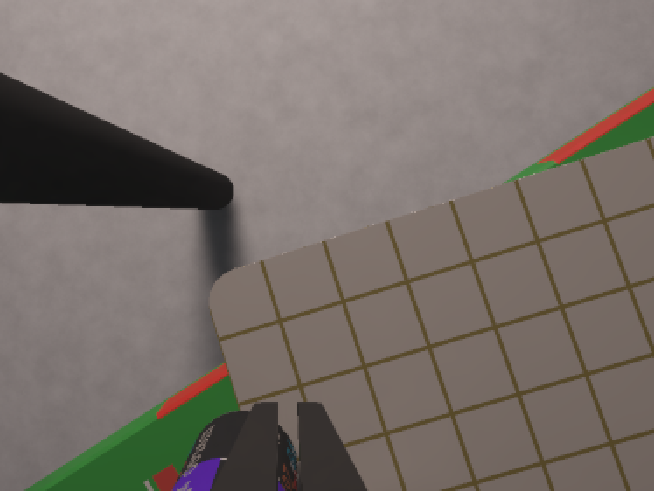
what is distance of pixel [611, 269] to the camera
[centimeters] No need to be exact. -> 27cm
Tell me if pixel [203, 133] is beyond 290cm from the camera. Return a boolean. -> false
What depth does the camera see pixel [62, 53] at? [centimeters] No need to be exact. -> 114cm
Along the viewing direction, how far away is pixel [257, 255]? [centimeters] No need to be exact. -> 120cm
